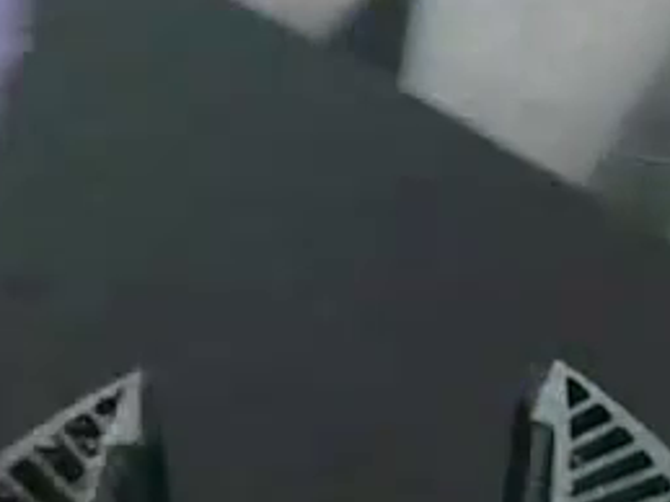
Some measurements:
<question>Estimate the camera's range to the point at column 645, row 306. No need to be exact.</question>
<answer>Estimated at 16 inches.</answer>
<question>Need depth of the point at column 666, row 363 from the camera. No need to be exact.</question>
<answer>Looks like 16 inches.</answer>
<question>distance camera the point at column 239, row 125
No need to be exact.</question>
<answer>Looks like 17 inches.</answer>
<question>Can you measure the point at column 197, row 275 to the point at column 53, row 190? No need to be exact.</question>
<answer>Close to 2 inches.</answer>
